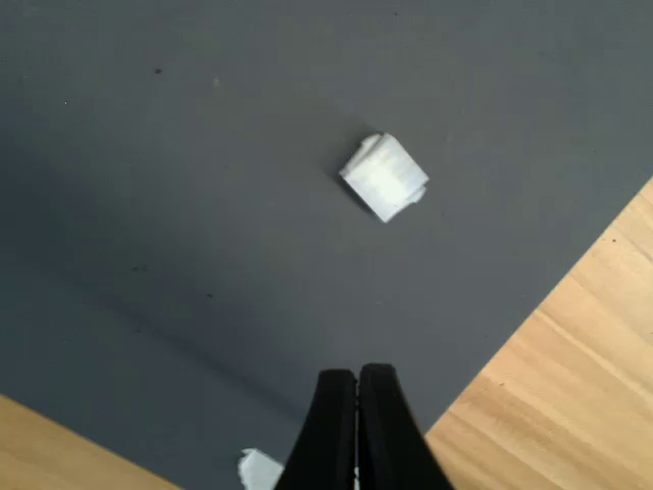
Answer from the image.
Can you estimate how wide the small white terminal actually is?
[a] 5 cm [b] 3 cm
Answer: b
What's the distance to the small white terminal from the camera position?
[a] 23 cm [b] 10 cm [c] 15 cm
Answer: a
